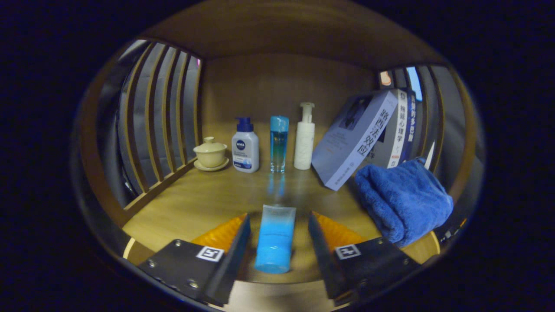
[request] Estimate how far from the lens the saucer at (x=211, y=169) is. (Unit: m) Round it.
[reply] 0.29
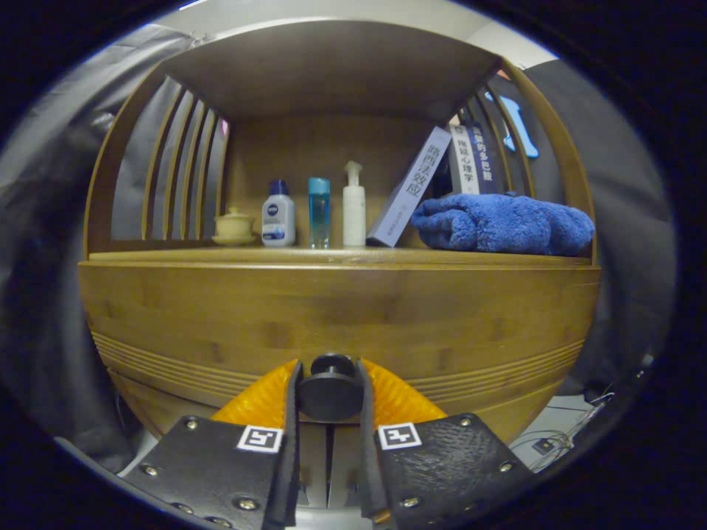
[request] Estimate how far from the lens the folded blue towel at (x=502, y=223) is. (Unit: m) Round it.
[reply] 0.16
